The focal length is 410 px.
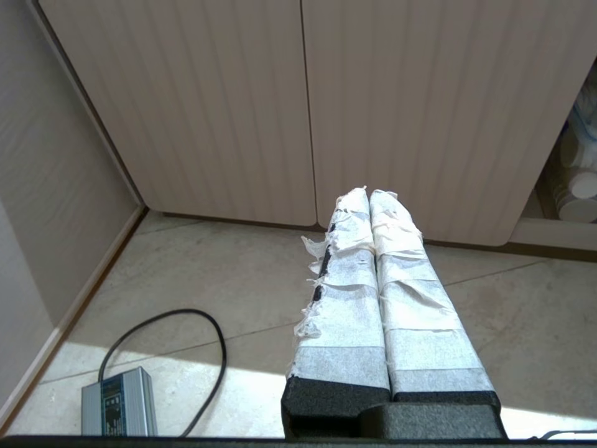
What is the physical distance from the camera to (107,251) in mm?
994

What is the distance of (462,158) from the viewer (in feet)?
2.385

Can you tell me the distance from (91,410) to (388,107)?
0.729m

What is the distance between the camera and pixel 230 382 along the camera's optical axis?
2.532 ft

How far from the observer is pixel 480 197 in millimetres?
784

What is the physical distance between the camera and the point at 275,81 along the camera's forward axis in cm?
69.9

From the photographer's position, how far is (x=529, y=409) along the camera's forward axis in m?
0.693

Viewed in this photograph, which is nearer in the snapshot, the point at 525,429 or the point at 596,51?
the point at 596,51

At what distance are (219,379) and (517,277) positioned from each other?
0.672 m

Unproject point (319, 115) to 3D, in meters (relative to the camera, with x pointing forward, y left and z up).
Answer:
(0.729, -0.038, 0.193)

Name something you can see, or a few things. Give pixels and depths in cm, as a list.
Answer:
- floor (558,336): 77.4 cm

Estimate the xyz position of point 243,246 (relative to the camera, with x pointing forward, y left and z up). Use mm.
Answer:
(1013, 133, -54)

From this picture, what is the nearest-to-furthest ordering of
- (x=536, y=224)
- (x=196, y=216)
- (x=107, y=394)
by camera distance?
(x=107, y=394), (x=536, y=224), (x=196, y=216)

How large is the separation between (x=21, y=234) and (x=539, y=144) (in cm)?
92.5

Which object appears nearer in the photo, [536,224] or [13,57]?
[13,57]

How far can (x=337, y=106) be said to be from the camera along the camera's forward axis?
0.707 meters

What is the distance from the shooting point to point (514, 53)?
1.865 feet

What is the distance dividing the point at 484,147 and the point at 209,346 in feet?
2.123
